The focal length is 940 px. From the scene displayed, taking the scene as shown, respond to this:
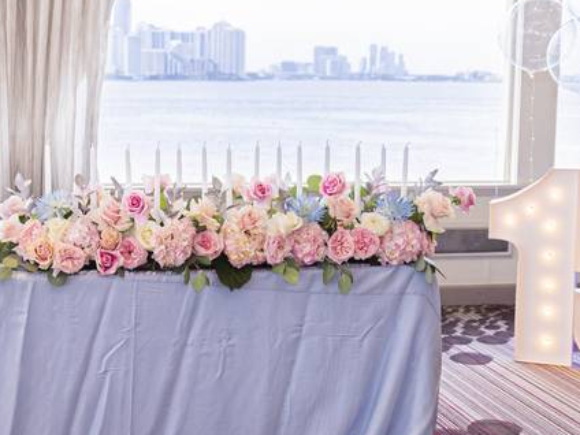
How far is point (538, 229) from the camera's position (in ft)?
14.3

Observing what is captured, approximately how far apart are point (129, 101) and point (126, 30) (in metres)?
0.40

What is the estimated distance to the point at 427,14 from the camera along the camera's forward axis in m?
5.79

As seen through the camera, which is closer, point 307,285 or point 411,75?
point 307,285

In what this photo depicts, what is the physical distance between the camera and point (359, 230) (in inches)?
111

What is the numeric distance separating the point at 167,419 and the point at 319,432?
466 millimetres

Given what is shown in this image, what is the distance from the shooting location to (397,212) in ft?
9.51

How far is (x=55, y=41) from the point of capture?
4501 mm

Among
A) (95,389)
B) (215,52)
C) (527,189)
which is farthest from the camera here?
(215,52)

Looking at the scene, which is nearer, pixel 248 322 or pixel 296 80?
pixel 248 322

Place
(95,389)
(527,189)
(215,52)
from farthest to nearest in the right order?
(215,52) → (527,189) → (95,389)

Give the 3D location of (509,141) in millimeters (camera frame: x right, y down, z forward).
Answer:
(1253, -445, 5612)

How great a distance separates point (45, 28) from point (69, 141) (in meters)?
0.58

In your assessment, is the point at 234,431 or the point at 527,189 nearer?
the point at 234,431

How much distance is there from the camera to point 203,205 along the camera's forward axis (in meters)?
2.74

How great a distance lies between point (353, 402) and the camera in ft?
9.49

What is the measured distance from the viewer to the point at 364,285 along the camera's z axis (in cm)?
286

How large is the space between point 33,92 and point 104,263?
2228mm

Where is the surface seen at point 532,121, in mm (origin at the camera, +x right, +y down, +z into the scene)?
(1365, -555, 5534)

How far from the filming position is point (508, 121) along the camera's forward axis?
18.5 feet

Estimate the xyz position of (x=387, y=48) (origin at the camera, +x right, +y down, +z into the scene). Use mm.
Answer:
(588, -1031, 5774)

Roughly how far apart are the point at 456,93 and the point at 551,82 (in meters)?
0.57

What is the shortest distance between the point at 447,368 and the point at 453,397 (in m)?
0.38
